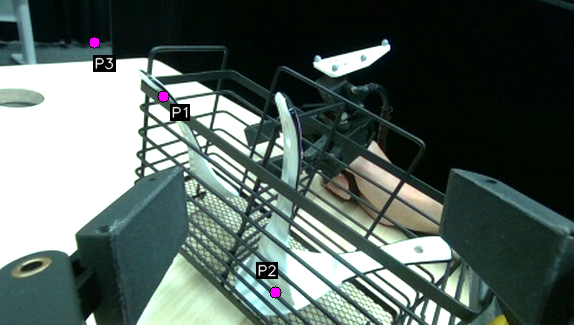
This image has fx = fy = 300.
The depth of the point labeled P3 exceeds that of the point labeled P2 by 196.1 cm.
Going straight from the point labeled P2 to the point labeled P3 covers 256.4 cm.
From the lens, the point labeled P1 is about 16.8 cm away.
